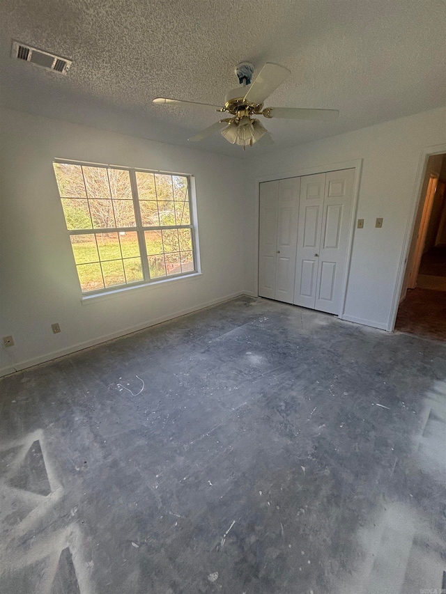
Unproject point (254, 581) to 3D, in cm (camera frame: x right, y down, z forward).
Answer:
(13, 120, 100)

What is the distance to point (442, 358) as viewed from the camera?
97.8 inches

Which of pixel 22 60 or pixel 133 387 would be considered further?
pixel 133 387

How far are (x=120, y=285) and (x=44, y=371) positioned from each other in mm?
1281

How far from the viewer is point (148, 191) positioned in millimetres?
3246

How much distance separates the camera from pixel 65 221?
2.59 metres

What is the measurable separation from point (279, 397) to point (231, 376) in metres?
0.51

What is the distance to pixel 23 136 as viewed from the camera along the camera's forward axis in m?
2.23

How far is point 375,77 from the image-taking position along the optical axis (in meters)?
1.81

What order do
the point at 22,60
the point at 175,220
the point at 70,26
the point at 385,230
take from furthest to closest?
the point at 175,220 > the point at 385,230 > the point at 22,60 > the point at 70,26

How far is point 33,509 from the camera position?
1.30m

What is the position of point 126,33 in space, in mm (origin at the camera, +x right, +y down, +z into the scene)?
(-544, -1488, 1341)

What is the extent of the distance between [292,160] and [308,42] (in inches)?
87.4

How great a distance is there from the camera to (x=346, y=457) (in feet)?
4.95

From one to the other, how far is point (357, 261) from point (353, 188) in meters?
0.95

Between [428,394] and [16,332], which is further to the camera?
[16,332]

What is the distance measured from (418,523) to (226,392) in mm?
1357

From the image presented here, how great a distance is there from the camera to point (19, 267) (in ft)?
7.80

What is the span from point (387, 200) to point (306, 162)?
123 centimetres

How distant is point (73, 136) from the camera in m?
2.50

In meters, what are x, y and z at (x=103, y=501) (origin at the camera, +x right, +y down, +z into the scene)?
(-0.66, 1.13, 1.32)

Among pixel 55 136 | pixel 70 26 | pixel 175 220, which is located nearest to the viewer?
pixel 70 26

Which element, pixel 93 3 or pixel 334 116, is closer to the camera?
pixel 93 3
